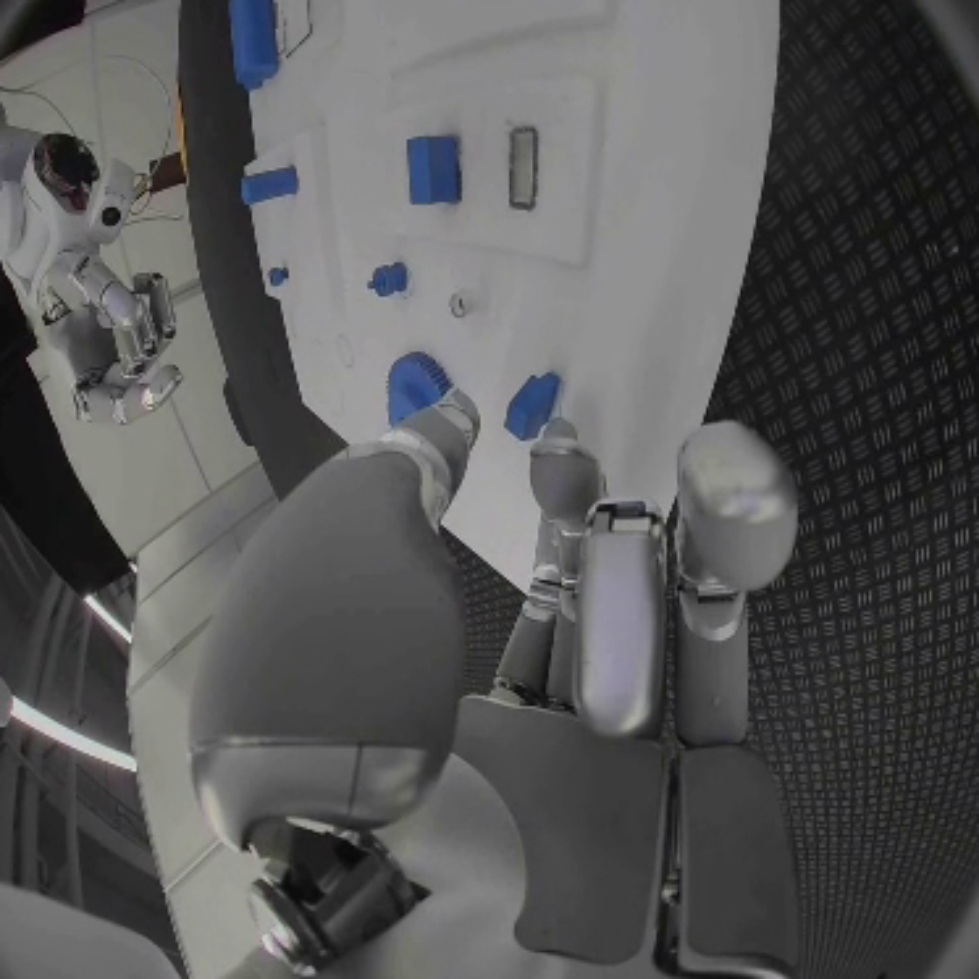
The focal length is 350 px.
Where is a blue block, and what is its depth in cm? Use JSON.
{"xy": [434, 161], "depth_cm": 10.8}
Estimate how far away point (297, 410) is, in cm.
43.4
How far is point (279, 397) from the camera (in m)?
0.479
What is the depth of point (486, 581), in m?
0.258
